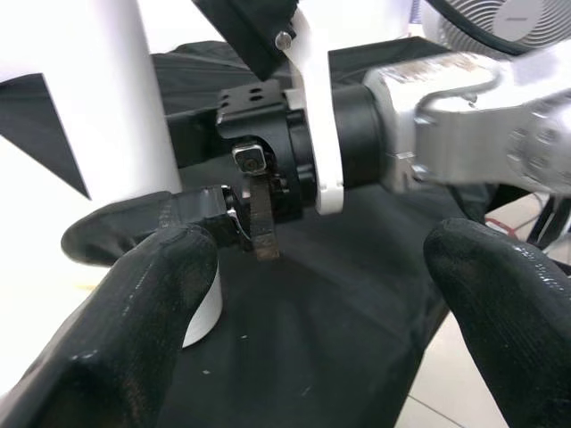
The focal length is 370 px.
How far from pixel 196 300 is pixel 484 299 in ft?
0.213

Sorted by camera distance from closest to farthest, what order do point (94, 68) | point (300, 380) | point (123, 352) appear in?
point (123, 352) → point (94, 68) → point (300, 380)

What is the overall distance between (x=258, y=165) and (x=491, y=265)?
93 mm

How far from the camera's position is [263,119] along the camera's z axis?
0.463ft

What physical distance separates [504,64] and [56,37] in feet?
0.540

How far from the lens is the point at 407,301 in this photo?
23.1 cm

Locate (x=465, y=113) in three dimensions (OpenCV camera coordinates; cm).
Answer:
(6.6, -3.8, 13.6)

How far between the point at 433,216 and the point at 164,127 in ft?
0.725

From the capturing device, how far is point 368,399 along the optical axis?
0.600ft

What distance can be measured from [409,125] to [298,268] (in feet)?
0.448

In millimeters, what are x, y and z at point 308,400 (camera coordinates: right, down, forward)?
(9, 93, 181)

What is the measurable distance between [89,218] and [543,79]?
179mm

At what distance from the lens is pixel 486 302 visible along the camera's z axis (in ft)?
0.250

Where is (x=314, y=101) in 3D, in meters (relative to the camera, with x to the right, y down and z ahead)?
(0.009, -0.042, 0.137)

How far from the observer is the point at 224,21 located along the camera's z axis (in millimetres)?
120

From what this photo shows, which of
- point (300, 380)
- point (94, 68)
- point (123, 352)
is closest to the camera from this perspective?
point (123, 352)

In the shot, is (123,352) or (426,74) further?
(426,74)

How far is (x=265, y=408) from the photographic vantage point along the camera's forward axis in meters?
0.177

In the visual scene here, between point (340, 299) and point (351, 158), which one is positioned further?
point (340, 299)

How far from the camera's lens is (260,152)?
0.464 ft

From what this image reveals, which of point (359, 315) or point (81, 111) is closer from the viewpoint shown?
point (81, 111)

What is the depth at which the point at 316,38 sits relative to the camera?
0.421 feet

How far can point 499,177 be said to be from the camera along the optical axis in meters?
0.150
